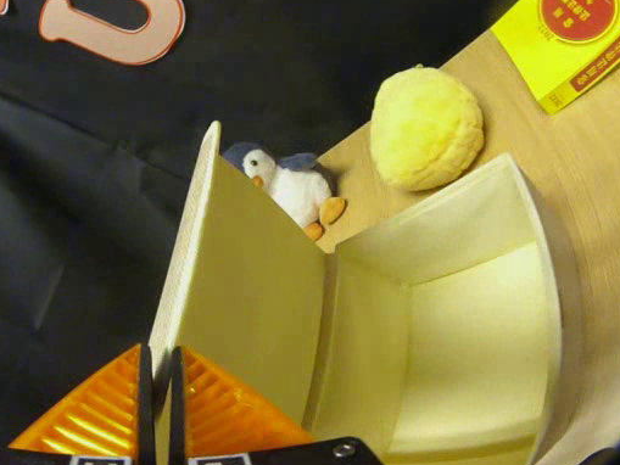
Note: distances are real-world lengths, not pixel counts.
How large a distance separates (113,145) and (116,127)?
73mm

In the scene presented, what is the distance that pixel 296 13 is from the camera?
24.68 inches

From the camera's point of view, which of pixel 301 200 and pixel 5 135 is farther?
pixel 5 135

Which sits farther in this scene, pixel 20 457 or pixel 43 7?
pixel 43 7

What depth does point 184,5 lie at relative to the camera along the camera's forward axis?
0.606 meters

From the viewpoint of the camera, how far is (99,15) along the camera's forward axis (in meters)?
0.611

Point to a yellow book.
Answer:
(579,35)

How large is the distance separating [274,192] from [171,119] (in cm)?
44.9

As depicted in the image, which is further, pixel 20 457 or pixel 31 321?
pixel 31 321

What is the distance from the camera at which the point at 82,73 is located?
0.759 metres

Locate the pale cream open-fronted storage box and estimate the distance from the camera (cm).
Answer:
(463, 315), 40.1 cm

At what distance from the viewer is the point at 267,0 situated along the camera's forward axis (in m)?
0.601

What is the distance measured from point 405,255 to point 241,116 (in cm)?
63.6

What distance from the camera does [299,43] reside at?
2.257 ft

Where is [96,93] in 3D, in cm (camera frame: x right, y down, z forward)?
(-50.3, -39.4, 81.6)

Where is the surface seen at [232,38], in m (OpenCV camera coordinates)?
(-0.126, -0.429, 0.681)

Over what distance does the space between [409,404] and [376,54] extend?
0.661 m

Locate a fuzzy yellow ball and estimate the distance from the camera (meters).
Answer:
(426,129), 0.452 meters

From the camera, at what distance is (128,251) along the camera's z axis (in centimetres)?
97.0

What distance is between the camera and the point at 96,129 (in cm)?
94.2

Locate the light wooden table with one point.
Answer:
(596, 157)
